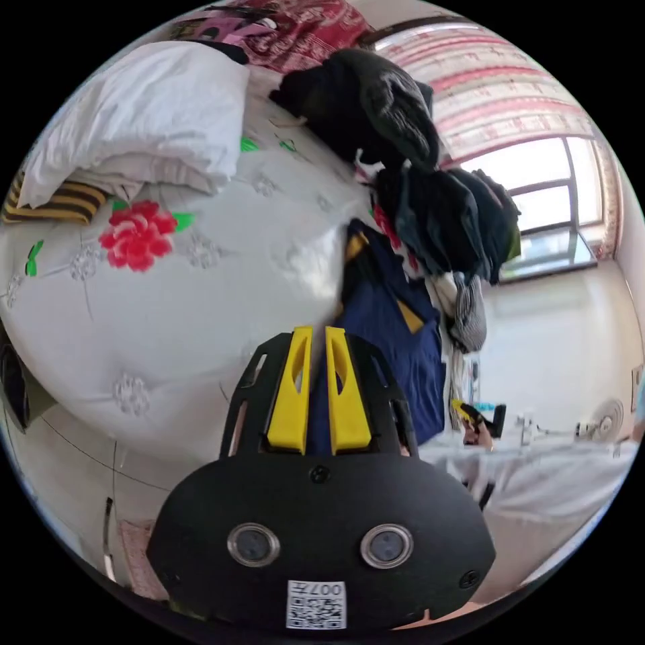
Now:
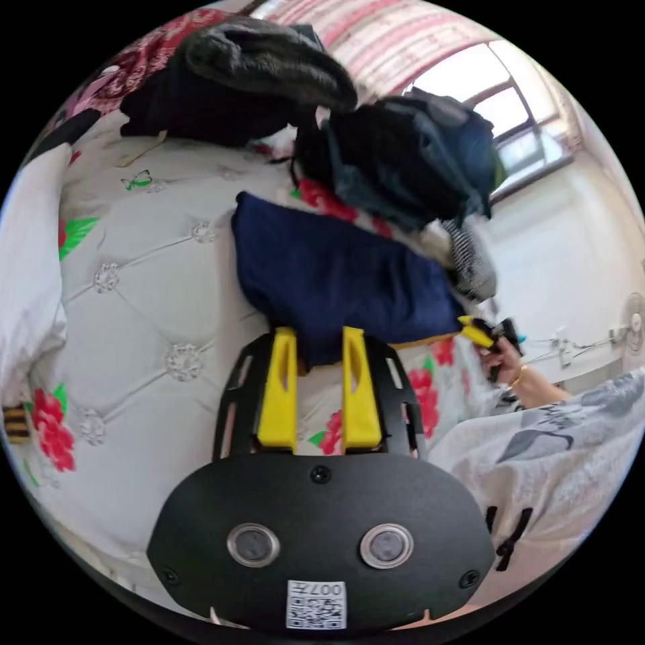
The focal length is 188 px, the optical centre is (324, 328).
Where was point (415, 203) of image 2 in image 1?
[442, 254]
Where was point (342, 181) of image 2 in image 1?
[402, 218]
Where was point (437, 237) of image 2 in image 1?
[449, 285]
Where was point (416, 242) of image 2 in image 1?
[432, 283]
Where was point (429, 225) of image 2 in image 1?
[446, 274]
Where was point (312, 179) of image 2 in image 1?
[381, 207]
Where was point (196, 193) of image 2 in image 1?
[322, 178]
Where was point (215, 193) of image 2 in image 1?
[332, 185]
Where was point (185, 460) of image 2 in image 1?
[275, 315]
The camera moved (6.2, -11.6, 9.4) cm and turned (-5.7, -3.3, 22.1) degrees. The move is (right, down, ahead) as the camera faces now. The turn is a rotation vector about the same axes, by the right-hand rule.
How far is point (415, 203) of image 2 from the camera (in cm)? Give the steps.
In image 1: (442, 254)
Lens distortion: too large to triangulate
Depth by eye ≈ 34.7 cm
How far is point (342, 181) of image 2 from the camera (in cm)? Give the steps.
In image 1: (402, 218)
Lens distortion: too large to triangulate
Depth by eye ≈ 28.1 cm
